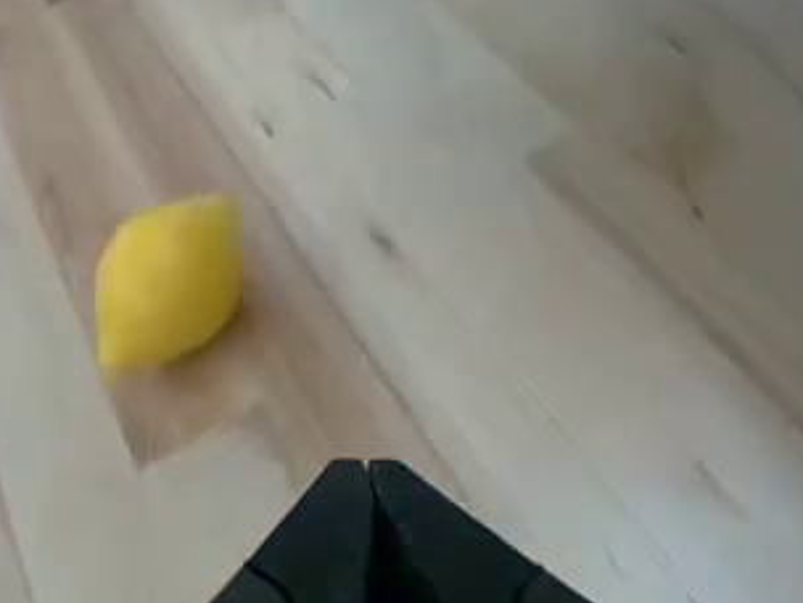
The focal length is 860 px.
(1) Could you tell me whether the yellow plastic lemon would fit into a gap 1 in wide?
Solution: nope
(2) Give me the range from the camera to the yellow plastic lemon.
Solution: 10.0 in
